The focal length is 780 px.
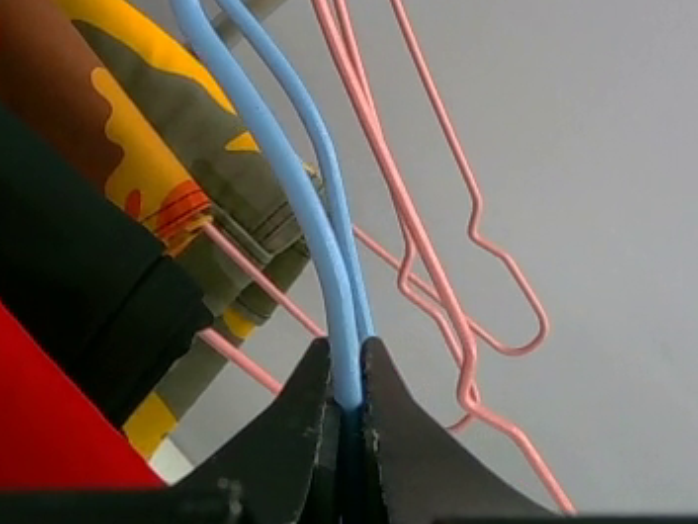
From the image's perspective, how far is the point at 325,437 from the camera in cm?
9.6

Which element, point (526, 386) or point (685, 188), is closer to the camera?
point (685, 188)

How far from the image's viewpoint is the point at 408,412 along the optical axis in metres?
0.10

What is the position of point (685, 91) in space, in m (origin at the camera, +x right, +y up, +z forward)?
(0.215, 0.109, 0.493)

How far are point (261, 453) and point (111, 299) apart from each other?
0.547ft

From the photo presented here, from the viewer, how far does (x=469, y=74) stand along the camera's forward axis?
0.53m

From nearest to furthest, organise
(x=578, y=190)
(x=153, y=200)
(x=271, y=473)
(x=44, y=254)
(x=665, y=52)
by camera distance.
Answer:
(x=271, y=473) < (x=44, y=254) < (x=153, y=200) < (x=665, y=52) < (x=578, y=190)

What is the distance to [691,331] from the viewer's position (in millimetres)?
552

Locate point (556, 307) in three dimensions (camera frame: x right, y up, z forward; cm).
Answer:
(15.3, -3.4, 57.1)

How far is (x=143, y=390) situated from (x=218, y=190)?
0.17 metres

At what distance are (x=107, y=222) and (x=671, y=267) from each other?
420 mm

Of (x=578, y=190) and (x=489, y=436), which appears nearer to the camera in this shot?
(x=578, y=190)

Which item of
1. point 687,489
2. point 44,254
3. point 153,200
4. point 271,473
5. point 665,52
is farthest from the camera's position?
point 687,489

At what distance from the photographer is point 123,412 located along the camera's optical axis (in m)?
0.26

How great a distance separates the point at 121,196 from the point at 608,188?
1.117ft

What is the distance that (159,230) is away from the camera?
1.088 ft

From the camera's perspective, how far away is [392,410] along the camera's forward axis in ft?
0.34

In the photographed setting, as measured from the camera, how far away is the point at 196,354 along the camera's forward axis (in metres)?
0.45

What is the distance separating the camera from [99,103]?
32.5 centimetres

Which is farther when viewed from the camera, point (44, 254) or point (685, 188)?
point (685, 188)

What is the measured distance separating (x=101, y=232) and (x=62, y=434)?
0.07m

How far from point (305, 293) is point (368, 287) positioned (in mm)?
52

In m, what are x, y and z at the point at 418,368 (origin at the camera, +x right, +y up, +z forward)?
(0.056, -0.086, 0.626)
